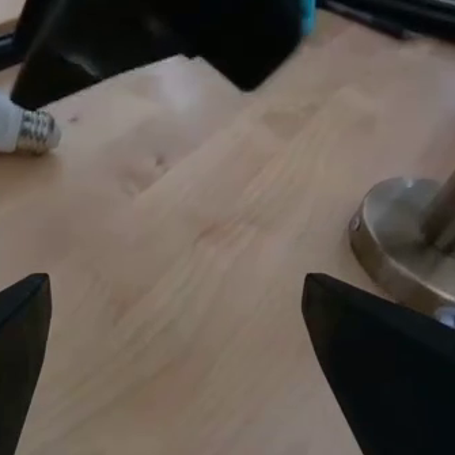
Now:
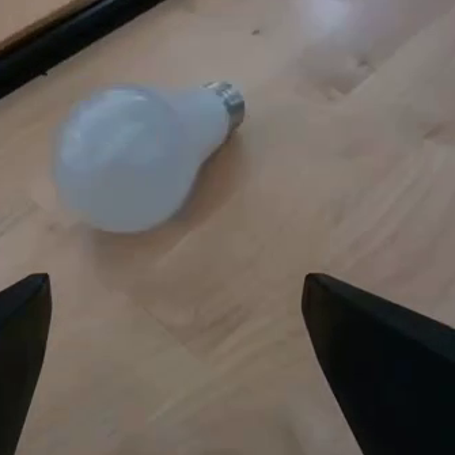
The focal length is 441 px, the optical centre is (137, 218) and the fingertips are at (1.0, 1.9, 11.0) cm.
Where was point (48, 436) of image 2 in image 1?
out of view
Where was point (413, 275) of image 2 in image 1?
[177, 369]
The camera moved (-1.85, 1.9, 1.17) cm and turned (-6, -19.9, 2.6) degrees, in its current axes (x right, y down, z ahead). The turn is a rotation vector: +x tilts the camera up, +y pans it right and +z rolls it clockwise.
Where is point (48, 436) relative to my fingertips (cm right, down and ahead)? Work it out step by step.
Same point in image 1: out of view, so can't triangulate
Depth by eye ≈ 12.4 cm
Right of the camera = (x - centre x) · depth / focal length = (48 - 137) · 12.4 / 441 = -2.5 cm
Down from the camera = (y - centre y) · depth / focal length = (436 - 218) · 12.4 / 441 = 6.1 cm
From the fingertips = (right, down, depth) - fingertips = (-2.5, 6.1, 12.4) - (1.0, 1.9, 11.0) = (-3.5, 4.2, 1.4) cm
Between the fingers? no
